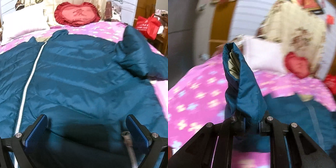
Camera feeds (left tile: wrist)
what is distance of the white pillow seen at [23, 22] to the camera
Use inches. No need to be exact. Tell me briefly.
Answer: About 20 inches.
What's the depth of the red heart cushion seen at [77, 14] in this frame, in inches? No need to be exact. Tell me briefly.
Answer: Somewhere near 28 inches.
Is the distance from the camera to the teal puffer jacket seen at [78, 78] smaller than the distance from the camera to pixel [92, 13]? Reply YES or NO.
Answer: YES
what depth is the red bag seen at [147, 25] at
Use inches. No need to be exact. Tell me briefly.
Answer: Roughly 28 inches from the viewpoint.
